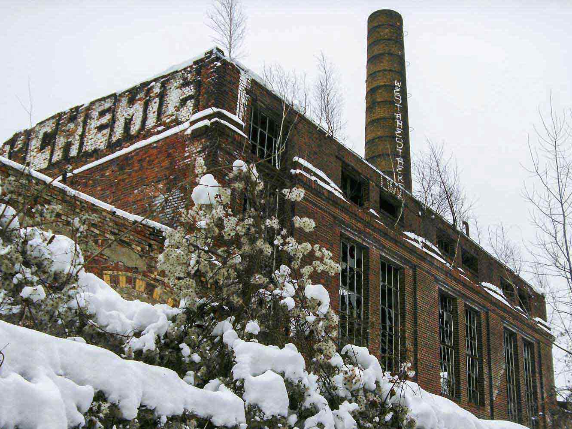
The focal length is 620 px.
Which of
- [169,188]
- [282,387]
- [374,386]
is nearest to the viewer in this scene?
[282,387]

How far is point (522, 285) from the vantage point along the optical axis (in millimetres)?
22443

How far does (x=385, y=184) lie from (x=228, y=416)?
12437 millimetres

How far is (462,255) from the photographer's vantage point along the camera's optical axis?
64.9 ft

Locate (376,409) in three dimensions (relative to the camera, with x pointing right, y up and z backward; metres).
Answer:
(0.84, -1.81, -5.79)

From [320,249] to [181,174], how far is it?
3.22 m

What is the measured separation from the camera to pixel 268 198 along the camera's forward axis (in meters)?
7.84

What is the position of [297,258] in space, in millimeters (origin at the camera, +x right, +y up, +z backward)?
(129, -485, -6933)

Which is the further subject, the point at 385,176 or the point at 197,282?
the point at 385,176

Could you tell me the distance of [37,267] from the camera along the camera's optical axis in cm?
550

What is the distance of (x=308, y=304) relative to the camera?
20.7 ft

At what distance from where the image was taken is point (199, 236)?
6840 millimetres

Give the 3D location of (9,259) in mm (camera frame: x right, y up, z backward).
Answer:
(-2279, -373, -5157)

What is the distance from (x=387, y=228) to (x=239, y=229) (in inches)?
355

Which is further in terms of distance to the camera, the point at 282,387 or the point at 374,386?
the point at 374,386

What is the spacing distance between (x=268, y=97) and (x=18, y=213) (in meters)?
8.58

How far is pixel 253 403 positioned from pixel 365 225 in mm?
10139

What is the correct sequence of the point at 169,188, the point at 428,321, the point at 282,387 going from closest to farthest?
the point at 282,387
the point at 169,188
the point at 428,321

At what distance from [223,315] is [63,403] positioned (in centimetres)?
307

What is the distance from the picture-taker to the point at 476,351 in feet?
59.7

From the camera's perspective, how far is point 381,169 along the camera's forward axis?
23.0m

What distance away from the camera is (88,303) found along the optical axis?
5.55 meters

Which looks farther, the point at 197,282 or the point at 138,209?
the point at 138,209
